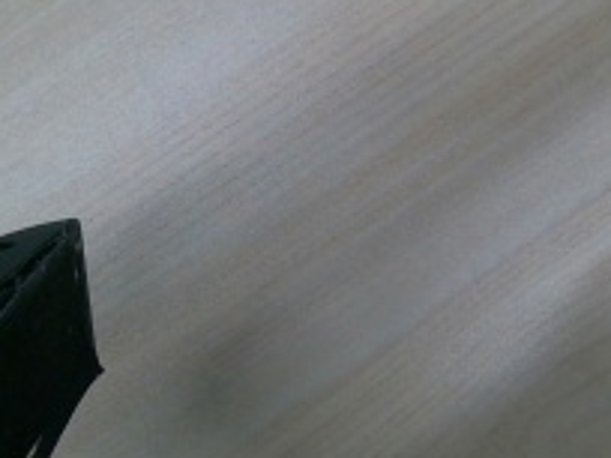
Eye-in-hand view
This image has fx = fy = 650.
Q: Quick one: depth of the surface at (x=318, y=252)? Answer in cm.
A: about 12.2 centimetres
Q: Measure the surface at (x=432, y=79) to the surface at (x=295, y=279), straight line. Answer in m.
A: about 0.047 metres
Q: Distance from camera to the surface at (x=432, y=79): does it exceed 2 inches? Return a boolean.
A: true
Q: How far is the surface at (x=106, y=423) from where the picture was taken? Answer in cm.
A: about 12.2 centimetres
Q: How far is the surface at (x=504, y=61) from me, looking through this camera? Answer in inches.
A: about 4.9 inches
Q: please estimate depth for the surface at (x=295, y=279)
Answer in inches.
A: about 4.8 inches
